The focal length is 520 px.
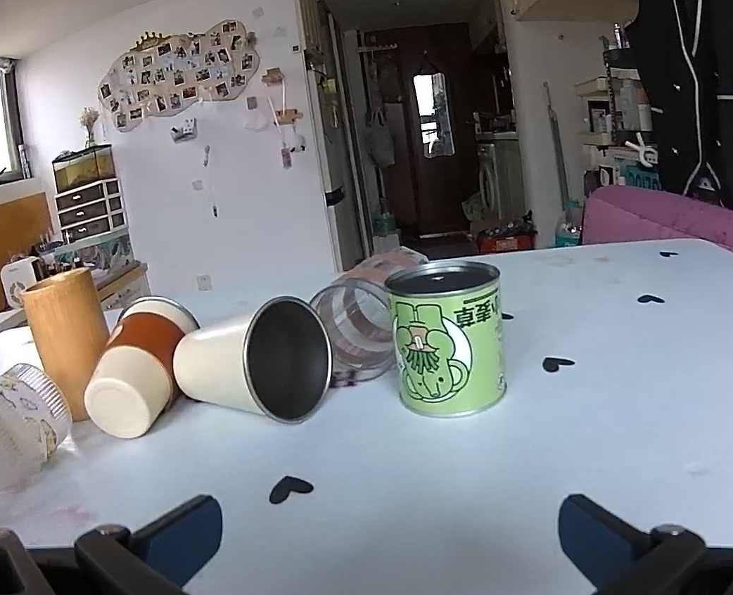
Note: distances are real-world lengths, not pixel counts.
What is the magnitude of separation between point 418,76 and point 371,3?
106.5cm

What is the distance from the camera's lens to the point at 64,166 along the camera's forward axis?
243.5 cm

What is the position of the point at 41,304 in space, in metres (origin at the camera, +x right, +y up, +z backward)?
(-0.269, 0.003, -0.375)

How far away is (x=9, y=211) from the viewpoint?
2322 millimetres

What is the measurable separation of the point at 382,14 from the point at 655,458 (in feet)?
12.847

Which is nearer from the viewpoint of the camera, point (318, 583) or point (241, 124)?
point (318, 583)

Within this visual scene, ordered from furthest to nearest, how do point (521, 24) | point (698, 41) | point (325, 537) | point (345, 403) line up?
point (521, 24) > point (698, 41) > point (345, 403) > point (325, 537)

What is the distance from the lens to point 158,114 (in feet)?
8.149

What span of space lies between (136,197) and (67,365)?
2.510 metres

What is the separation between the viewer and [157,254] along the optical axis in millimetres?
2690

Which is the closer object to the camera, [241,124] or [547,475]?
[547,475]

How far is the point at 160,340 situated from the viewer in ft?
1.273

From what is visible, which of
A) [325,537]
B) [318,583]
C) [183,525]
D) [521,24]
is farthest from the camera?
[521,24]

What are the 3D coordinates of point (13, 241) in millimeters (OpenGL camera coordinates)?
(-1878, 364, -2335)

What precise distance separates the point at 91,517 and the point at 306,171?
2.386m

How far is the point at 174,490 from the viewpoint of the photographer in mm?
290

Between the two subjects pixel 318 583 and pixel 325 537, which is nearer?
pixel 318 583

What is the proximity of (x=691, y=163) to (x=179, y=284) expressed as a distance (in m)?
2.499

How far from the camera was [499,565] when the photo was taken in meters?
0.199

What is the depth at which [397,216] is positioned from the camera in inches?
174.93

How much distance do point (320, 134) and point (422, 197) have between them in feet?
6.707

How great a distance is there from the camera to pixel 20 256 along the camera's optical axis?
2360 millimetres

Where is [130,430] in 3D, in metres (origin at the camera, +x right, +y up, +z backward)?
(-0.177, -0.093, -0.353)
